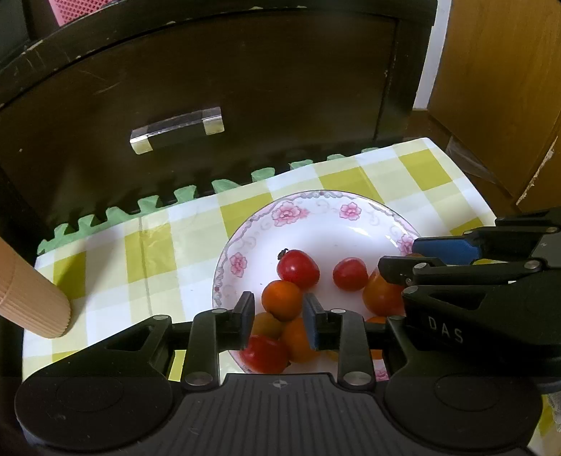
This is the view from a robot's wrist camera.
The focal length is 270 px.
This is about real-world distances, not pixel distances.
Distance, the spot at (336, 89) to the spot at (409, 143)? 5.5 inches
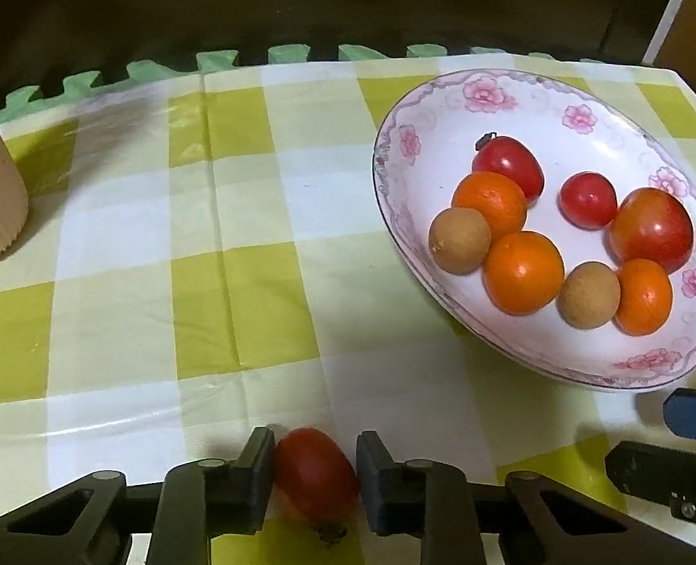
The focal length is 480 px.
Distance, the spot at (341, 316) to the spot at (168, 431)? 3.2 inches
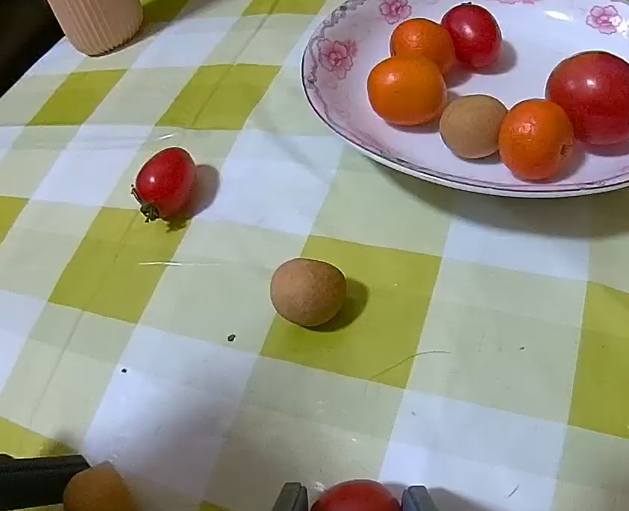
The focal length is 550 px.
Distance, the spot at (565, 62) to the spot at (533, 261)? 3.5 inches
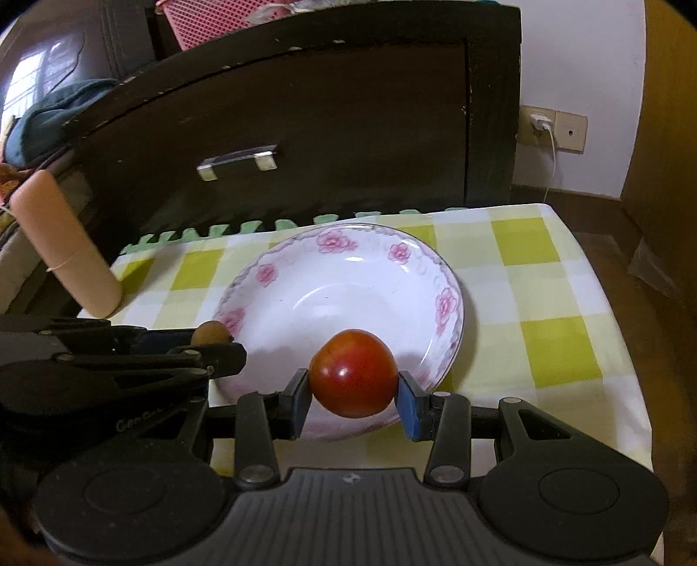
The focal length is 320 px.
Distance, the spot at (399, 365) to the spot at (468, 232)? 6.0 inches
